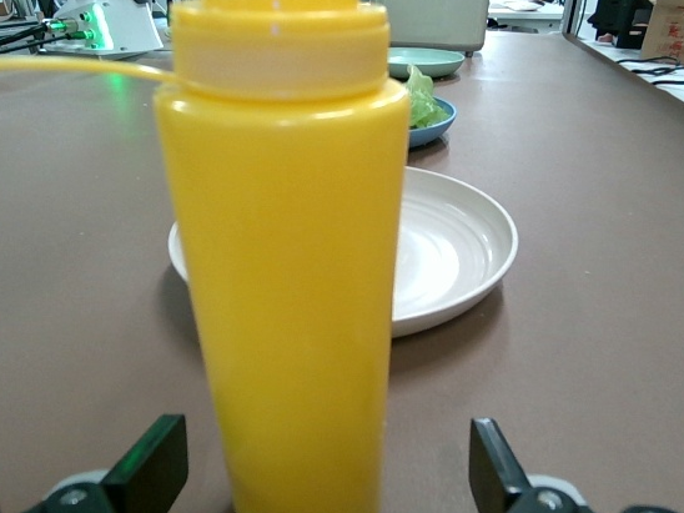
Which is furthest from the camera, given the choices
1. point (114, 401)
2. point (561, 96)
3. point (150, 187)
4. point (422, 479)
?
point (561, 96)

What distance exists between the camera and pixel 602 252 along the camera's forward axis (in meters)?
0.305

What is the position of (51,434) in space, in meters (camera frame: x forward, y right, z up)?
(0.190, -0.112, -0.069)

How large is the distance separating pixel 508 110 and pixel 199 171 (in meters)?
0.621

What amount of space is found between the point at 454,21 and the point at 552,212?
0.798 metres

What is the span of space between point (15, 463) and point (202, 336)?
12.4 centimetres

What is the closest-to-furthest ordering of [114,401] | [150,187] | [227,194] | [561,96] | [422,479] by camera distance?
[227,194] < [422,479] < [114,401] < [150,187] < [561,96]

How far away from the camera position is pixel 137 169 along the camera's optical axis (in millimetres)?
437

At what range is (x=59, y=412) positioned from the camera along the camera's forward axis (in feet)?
0.656

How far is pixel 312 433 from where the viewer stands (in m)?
0.114

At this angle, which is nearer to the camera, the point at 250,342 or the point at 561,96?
the point at 250,342

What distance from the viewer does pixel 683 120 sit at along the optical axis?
591 mm

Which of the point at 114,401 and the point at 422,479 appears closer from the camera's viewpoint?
the point at 422,479

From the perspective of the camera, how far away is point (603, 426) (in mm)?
188

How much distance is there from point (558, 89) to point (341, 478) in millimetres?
779

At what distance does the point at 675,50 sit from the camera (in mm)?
980

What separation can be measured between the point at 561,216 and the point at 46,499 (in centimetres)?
34.2

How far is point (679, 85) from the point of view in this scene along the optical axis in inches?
30.93

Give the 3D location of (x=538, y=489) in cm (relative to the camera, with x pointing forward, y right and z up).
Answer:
(10.6, 4.4, -5.3)

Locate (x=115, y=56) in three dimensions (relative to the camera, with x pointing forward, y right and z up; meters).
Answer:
(0.960, -0.445, 0.393)

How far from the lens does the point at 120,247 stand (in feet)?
1.037

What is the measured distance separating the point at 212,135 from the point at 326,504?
0.101 m

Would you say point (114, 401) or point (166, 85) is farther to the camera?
point (114, 401)
